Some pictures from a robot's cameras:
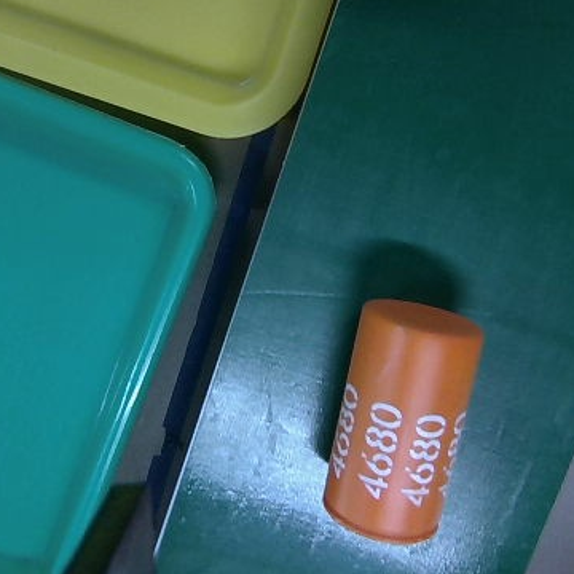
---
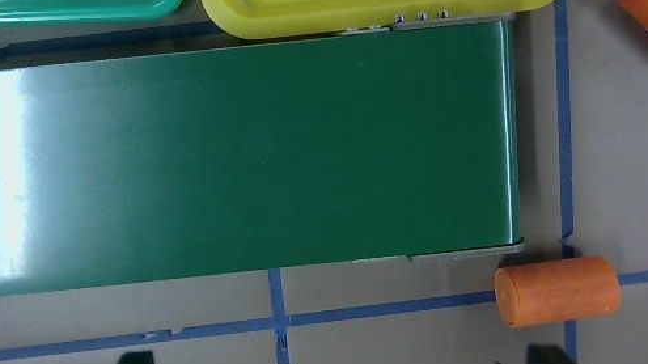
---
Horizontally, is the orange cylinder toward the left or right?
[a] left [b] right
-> b
